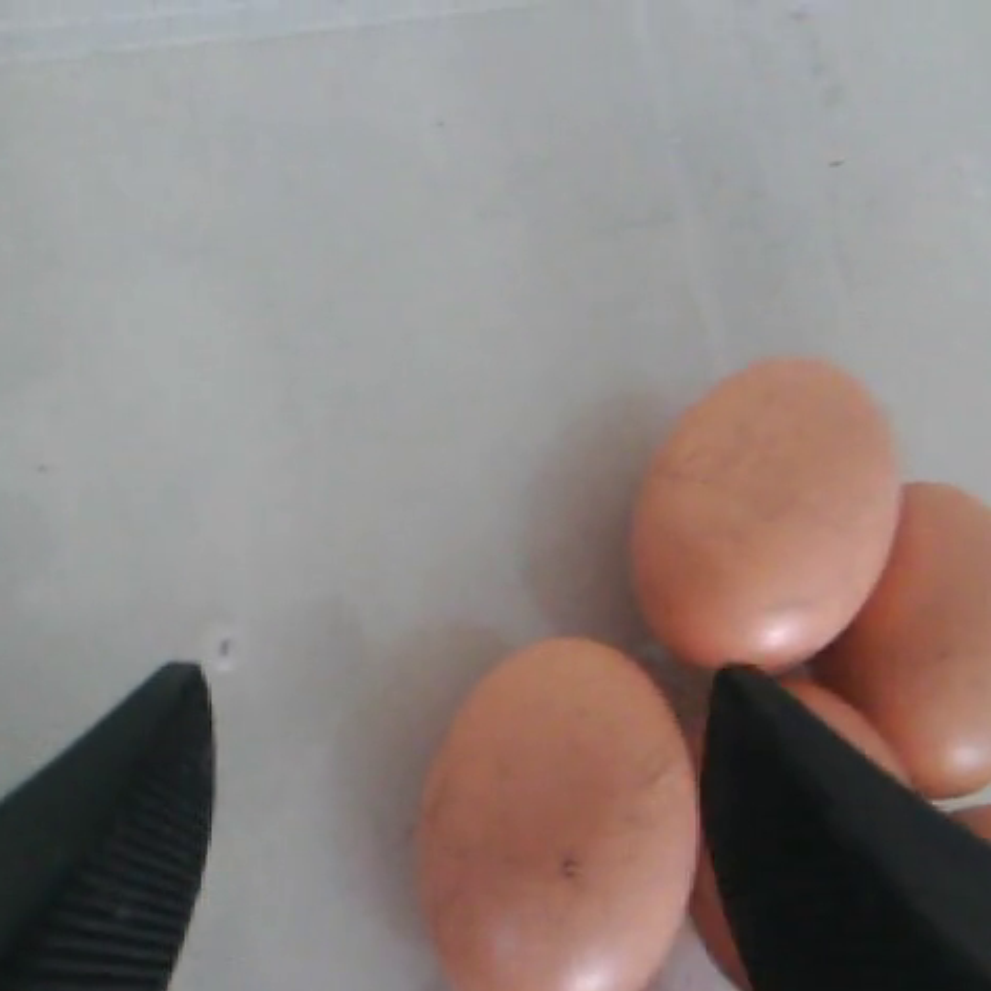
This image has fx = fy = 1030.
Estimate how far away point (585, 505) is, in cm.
20.4
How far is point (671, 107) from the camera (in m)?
0.224
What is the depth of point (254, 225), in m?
0.182
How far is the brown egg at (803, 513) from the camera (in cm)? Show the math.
Actual size: about 4.3 cm
Endpoints: (637, 508), (896, 517)
Size in the image = sqrt((896 - 637)^2 + (517 - 508)^2) = 259 px
Depth = focal length * actual size / size in the image = 1030 * 4.3 / 259 = 17.1 cm
